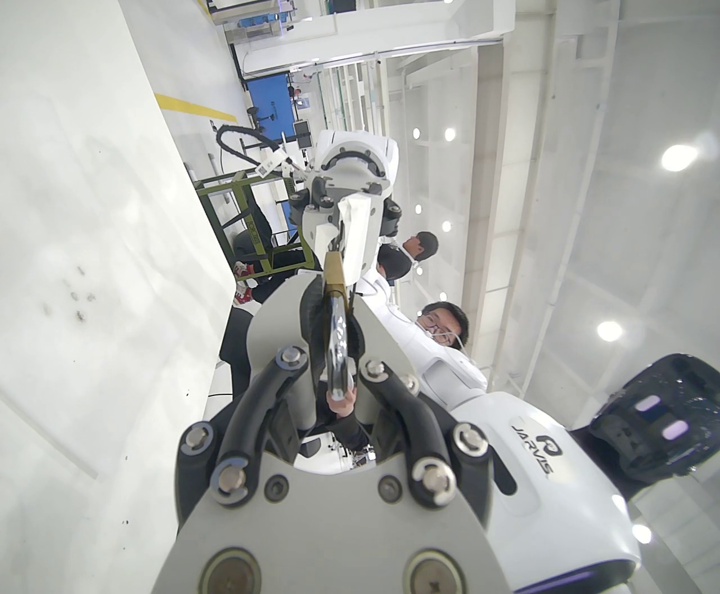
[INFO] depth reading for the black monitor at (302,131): 390.8 centimetres
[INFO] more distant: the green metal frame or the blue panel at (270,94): The blue panel
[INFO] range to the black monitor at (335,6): 393.1 centimetres
